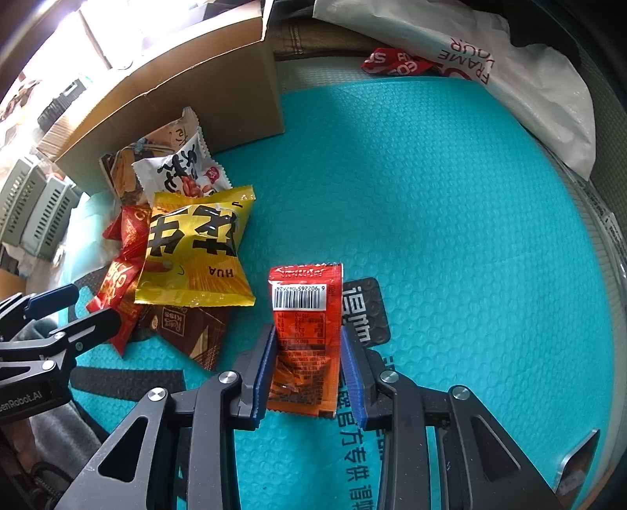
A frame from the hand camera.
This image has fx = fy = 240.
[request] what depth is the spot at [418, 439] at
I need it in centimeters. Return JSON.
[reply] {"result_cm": 4.8}
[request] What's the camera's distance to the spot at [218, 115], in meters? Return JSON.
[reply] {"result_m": 0.148}
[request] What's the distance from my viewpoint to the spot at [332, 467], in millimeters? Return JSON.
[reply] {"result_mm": 95}
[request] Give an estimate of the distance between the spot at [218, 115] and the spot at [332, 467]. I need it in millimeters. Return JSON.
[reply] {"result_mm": 242}
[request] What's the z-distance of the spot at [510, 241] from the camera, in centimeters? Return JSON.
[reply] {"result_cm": 12.5}
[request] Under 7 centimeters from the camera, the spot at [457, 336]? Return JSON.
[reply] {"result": false}
